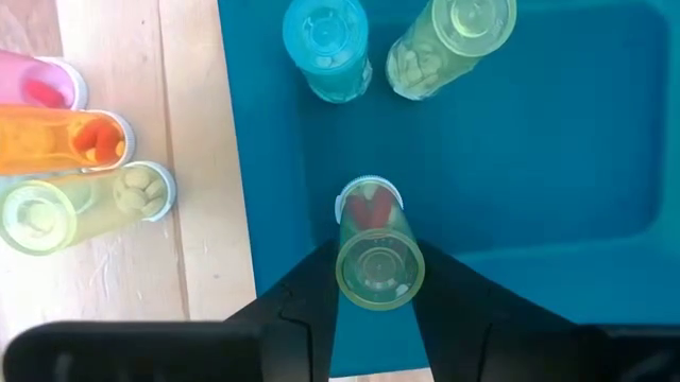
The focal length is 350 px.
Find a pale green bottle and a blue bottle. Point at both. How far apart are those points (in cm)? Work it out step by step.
Pale green bottle: at (446, 38), depth ≈ 9.0 cm
Blue bottle: at (326, 39), depth ≈ 8.9 cm
Gap across the image ≈ 3.1 cm
Depth gap = 9.0 - 8.9 = 0.1 cm
Total distance = √(gap across the image² + depth gap²) = √(3.1² + 0.1²) = 3.1 cm
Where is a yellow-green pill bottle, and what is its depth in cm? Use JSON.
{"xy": [378, 246], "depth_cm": 9.3}
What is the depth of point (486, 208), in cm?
16.1
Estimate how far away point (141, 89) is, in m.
0.15
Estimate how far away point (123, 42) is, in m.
0.15
